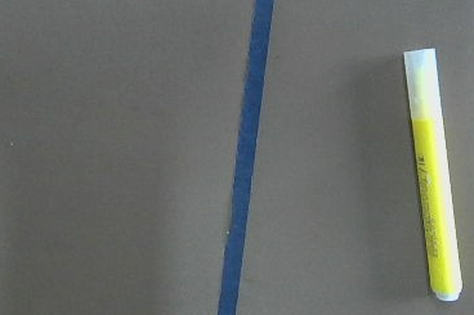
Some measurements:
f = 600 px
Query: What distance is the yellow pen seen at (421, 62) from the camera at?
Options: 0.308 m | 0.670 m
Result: 0.308 m
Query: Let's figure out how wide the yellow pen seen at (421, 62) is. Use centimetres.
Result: 1.6 cm
